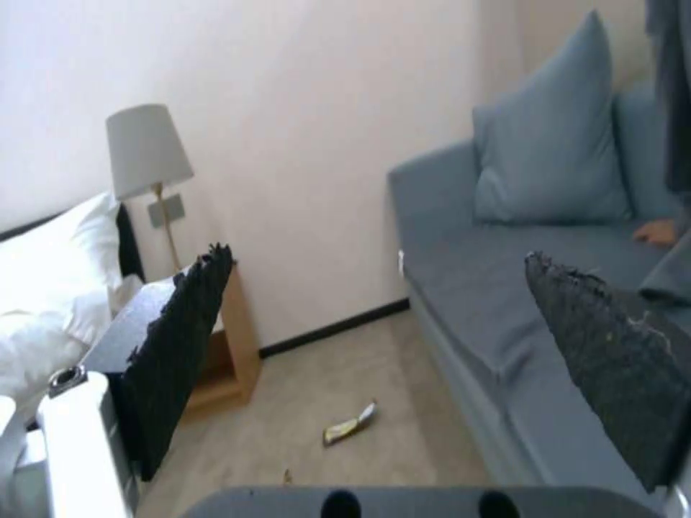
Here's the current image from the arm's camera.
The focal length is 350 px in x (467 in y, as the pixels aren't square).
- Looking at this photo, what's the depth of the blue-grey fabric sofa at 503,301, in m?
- The camera is 0.83 m from the blue-grey fabric sofa at 503,301.
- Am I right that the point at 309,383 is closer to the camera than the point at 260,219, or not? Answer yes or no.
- Yes
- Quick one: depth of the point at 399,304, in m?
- The point at 399,304 sits about 1.92 m away.
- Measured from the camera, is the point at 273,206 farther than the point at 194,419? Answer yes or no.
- Yes
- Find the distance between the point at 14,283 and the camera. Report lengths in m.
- It's 1.53 m away.
